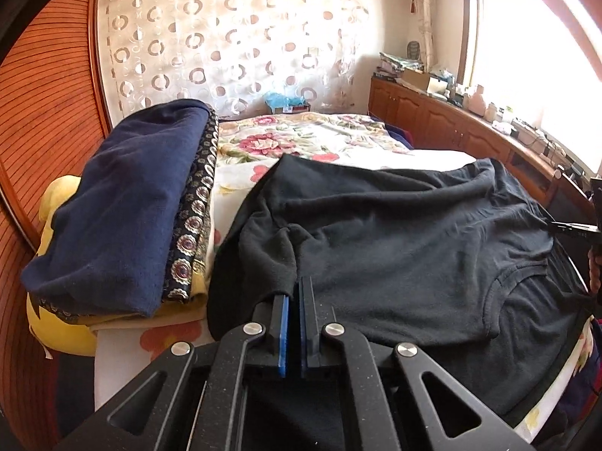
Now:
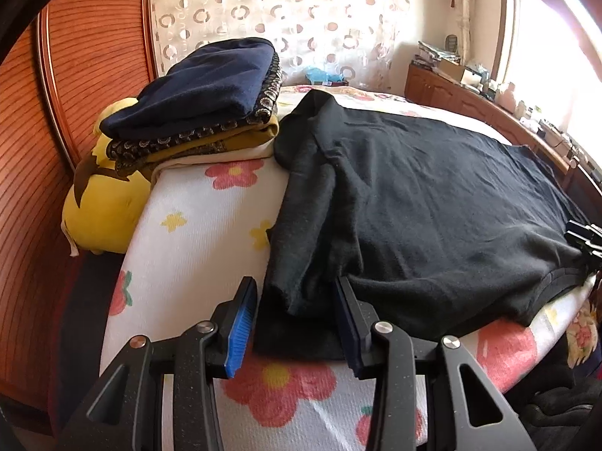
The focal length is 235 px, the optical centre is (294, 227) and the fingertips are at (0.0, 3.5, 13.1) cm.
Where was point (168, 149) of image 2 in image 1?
[94, 317]
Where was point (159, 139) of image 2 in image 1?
[79, 314]
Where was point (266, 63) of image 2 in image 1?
[183, 167]
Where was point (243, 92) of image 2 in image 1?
[138, 285]
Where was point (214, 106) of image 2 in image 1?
[113, 306]
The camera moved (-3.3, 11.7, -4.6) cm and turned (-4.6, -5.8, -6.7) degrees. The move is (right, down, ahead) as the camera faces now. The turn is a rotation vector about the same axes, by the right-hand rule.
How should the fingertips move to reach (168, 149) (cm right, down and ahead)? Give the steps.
In image 1: (94, 317)
Lens distortion: too large to triangulate
Depth by eye ~ 19.1 cm
Right of the camera ~ -12.0 cm
Down from the camera ~ -7.5 cm
From the fingertips = (right, down, depth) - fingertips = (-12.0, -7.5, 19.1) - (0.0, 3.5, 13.1) = (-12.0, -11.0, 6.0) cm
Between the fingers? no
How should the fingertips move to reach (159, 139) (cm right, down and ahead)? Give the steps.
In image 1: (79, 314)
Lens distortion: too large to triangulate
Depth by eye ~ 17.8 cm
Right of the camera ~ -12.4 cm
Down from the camera ~ -8.1 cm
From the fingertips = (right, down, depth) - fingertips = (-12.4, -8.1, 17.8) - (0.0, 3.5, 13.1) = (-12.4, -11.6, 4.7) cm
Between the fingers? no
